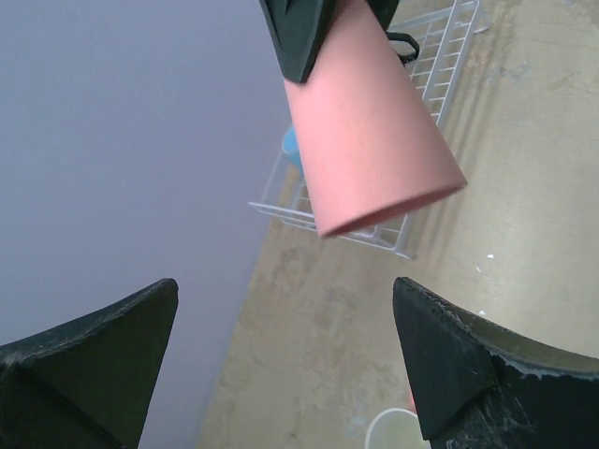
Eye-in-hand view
[request] What's the distance to the point at column 139, row 134 from the camera position?
[reply] approximately 0.625 m
[request] Let me know the depth of the point at column 338, row 396.
[reply] approximately 0.534 m
[request] How far from the camera would you say the point at column 433, row 144 is?
[reply] approximately 0.180 m
[request] Tell me which of the point at column 66, row 282 and the point at column 534, row 196 sits nearer to the lens.
[reply] the point at column 534, row 196
[request] Taking 0.4 m as the threshold, is the point at column 358, row 50 beyond it from the camera? True or false?
[reply] false
[request] What's the distance to the point at column 221, row 137 from the camera position?
[reply] approximately 0.723 m
[request] What's the distance between the point at column 139, row 134 and the point at column 433, row 144?
[reply] approximately 0.577 m
